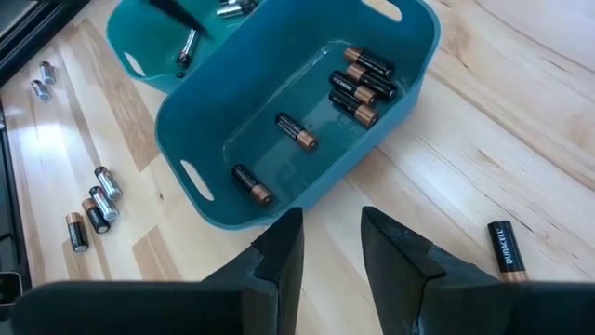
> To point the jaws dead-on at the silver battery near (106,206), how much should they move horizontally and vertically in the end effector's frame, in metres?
The in-plane displacement from the gripper axis to the silver battery near (106,206) amounts to 0.231 m left and 0.099 m down.
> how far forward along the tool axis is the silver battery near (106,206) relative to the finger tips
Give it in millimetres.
I'd say 205 mm.
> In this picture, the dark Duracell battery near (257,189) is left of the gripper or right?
I'm going with left.
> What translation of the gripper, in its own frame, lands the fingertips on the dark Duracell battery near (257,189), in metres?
It's 0.051 m left, 0.054 m down and 0.151 m forward in the gripper's frame.
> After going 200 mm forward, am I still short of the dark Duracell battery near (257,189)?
no
